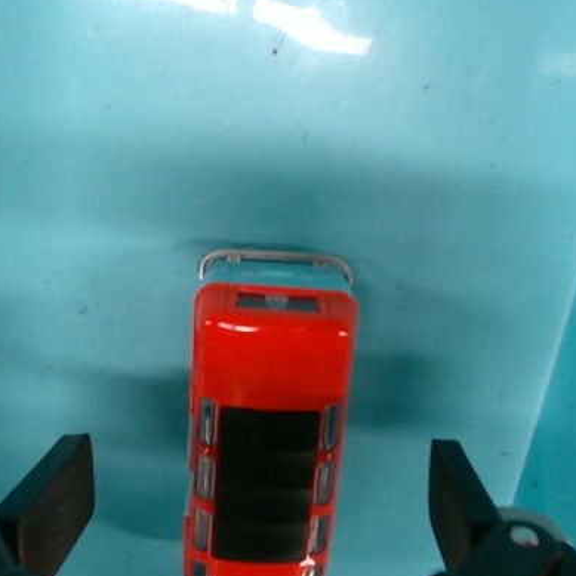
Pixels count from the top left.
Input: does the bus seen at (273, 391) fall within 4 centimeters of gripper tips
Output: yes
